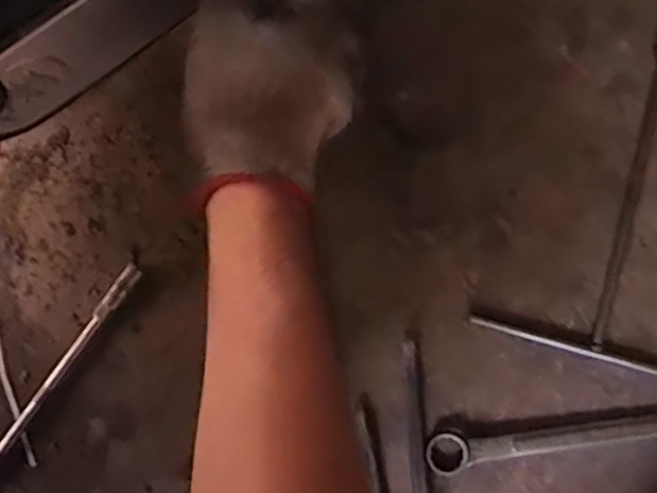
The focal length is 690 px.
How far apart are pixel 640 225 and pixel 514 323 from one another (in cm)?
13.3

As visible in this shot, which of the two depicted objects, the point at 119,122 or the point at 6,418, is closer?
the point at 6,418

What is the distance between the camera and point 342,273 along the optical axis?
1.783 feet

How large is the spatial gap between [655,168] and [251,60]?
0.41 metres

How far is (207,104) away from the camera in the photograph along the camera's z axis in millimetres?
278

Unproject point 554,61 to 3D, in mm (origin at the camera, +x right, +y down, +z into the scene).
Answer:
(191, -156, 577)

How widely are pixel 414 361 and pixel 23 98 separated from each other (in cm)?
32.3

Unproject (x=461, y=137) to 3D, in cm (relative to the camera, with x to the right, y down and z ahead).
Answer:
(10.9, -8.9, 56.3)

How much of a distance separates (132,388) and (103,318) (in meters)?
0.06

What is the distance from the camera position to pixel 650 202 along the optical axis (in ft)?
1.79

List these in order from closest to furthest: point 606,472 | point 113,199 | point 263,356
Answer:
point 263,356 → point 606,472 → point 113,199

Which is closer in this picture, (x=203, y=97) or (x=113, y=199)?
(x=203, y=97)

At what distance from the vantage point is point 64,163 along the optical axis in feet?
1.89

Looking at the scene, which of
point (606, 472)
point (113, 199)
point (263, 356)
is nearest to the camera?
point (263, 356)

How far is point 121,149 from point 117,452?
0.24 m

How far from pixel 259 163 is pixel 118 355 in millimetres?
310

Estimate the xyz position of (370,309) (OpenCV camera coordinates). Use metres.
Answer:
(0.033, 0.049, 0.530)

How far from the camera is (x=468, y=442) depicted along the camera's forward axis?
1.657ft

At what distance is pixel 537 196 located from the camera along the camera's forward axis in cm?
54.7

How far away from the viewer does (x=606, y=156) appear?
55.8cm

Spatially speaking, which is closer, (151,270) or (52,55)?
(52,55)

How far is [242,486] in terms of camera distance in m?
0.27

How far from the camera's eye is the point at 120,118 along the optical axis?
578mm
